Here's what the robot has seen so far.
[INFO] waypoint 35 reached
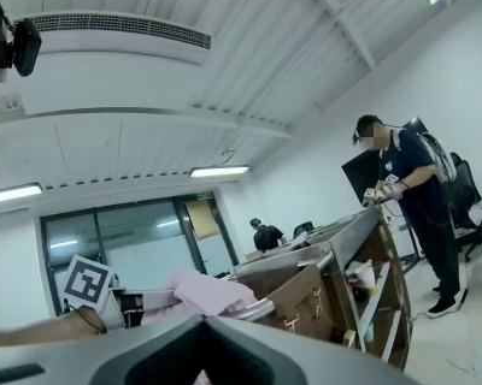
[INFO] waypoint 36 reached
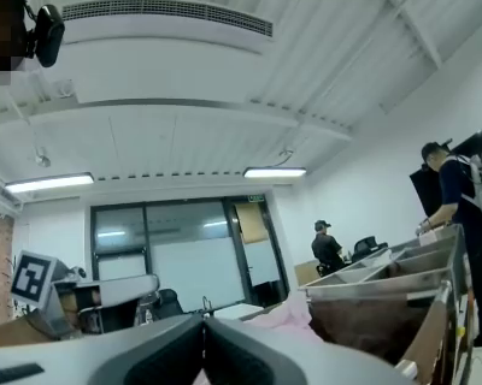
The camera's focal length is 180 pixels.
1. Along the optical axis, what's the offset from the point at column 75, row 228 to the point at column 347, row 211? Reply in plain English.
The point at column 347, row 211 is farther from the camera than the point at column 75, row 228 by 1.19 meters.
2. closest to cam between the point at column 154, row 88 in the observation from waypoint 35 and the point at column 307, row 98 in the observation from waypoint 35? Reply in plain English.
Measured from the camera, the closer of the point at column 154, row 88 in the observation from waypoint 35 and the point at column 307, row 98 in the observation from waypoint 35 is the point at column 154, row 88 in the observation from waypoint 35.
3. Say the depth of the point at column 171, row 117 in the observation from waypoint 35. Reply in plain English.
In camera coordinates, the point at column 171, row 117 in the observation from waypoint 35 has a depth of 1.95 meters.
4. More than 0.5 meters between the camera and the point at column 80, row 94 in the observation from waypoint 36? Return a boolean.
true
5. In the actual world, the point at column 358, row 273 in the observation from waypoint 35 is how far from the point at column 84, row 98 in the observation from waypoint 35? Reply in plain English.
The estimated distance from the point at column 84, row 98 in the observation from waypoint 35 to the point at column 358, row 273 in the observation from waypoint 35 is 2.11 meters.
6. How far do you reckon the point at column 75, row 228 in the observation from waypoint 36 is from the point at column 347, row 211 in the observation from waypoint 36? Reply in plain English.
Measured in 3D, the distance from the point at column 75, row 228 in the observation from waypoint 36 to the point at column 347, row 211 in the observation from waypoint 36 is 4.87 meters.
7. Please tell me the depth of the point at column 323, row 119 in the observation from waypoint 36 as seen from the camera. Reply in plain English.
The range from the camera to the point at column 323, row 119 in the observation from waypoint 36 is 2.83 meters.
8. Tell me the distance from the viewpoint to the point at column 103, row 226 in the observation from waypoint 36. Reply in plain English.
From the lens, the point at column 103, row 226 in the observation from waypoint 36 is about 2.60 meters away.
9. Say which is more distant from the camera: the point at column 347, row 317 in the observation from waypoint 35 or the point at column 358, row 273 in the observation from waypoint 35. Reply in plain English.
Of the pair the point at column 347, row 317 in the observation from waypoint 35 and the point at column 358, row 273 in the observation from waypoint 35, the one farther out is the point at column 358, row 273 in the observation from waypoint 35.
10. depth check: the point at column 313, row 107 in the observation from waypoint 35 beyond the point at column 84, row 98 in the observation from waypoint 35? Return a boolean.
true
